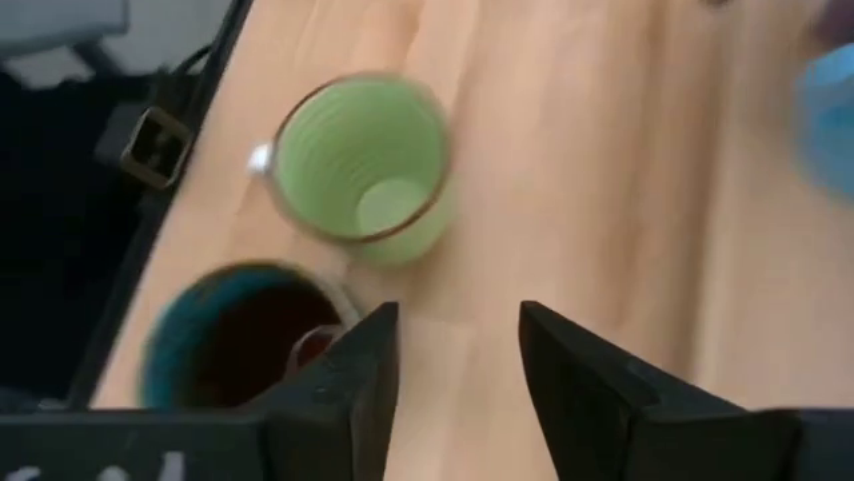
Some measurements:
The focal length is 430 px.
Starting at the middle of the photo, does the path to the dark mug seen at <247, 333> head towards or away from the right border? away from
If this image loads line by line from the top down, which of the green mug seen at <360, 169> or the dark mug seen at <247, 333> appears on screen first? the green mug
